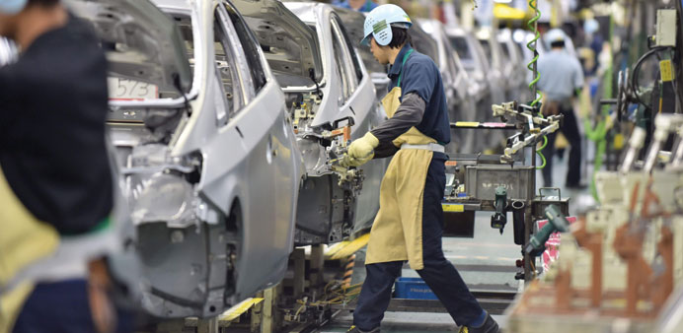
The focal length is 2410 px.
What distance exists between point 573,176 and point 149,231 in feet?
62.7

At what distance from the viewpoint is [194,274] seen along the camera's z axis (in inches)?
434

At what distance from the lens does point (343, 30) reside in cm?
1831

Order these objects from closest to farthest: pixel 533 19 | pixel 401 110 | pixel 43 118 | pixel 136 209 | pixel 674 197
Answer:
1. pixel 43 118
2. pixel 674 197
3. pixel 136 209
4. pixel 401 110
5. pixel 533 19

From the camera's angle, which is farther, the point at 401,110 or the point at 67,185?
the point at 401,110

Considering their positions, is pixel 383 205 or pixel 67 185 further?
pixel 383 205

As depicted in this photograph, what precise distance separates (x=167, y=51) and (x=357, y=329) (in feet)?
9.15

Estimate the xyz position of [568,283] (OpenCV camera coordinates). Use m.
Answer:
(0.67, 0.34, 7.11)

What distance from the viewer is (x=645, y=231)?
7.53 metres

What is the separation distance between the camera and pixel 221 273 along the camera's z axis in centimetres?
1116

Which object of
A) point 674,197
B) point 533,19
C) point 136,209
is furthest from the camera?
point 533,19

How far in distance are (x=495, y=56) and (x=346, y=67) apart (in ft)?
73.2

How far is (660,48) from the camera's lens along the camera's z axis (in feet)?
55.2

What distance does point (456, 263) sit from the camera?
20.3 m

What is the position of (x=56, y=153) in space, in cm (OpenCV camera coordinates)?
(-75, -3, 631)

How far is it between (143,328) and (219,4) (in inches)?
71.5

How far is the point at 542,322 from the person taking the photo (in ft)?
22.4

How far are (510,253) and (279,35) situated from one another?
19.1 ft

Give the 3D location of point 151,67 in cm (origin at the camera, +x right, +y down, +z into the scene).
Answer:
(-89, -47, 1131)

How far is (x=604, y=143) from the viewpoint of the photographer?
32981 millimetres

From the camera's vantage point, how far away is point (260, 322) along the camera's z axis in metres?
14.5

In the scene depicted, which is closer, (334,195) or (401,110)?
(401,110)

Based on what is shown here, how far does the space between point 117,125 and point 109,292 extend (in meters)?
5.65
